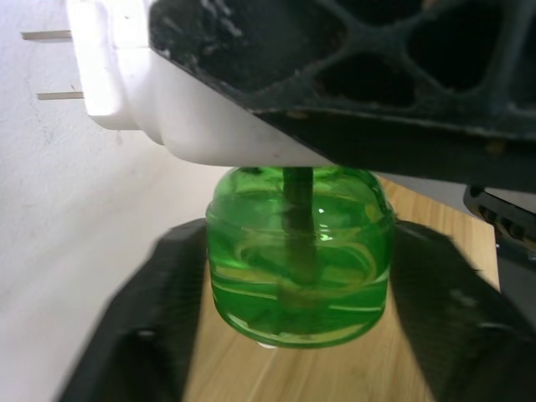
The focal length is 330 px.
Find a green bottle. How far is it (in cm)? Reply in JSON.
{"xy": [300, 236], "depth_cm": 7.0}
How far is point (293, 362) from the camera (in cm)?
26.1
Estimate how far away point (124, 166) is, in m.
0.240
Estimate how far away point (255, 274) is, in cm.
7.5
